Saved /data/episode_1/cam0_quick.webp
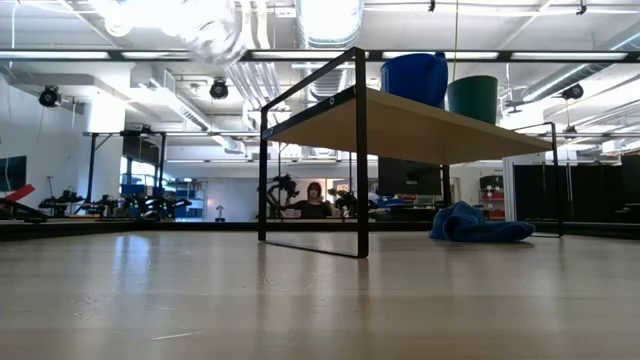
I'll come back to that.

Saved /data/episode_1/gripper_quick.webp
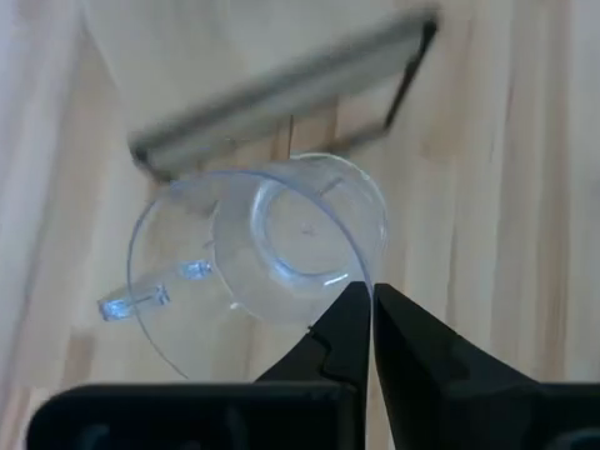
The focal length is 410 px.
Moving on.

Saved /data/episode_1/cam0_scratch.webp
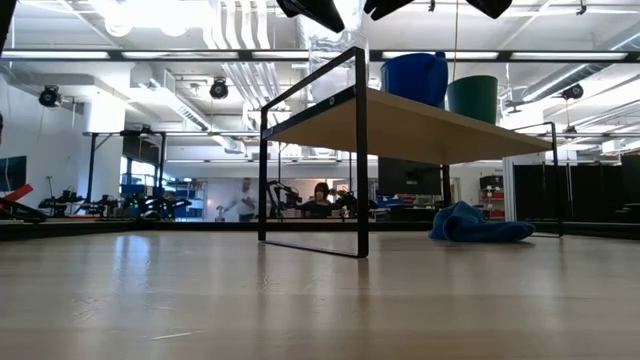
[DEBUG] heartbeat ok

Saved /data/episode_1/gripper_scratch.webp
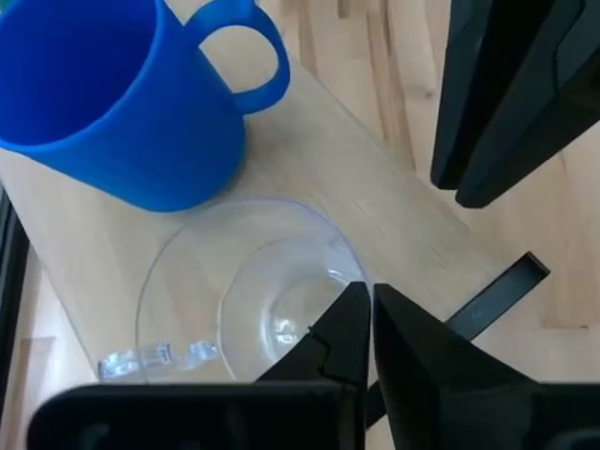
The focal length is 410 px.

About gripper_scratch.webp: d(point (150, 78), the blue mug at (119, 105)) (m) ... 0.016
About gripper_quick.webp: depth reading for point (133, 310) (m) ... 0.393
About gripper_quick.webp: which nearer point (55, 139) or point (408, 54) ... point (408, 54)
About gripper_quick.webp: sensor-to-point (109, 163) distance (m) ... 0.425
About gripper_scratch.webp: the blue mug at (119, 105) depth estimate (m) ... 0.165
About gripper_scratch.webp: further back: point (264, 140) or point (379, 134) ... point (379, 134)
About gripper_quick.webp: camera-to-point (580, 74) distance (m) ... 0.440
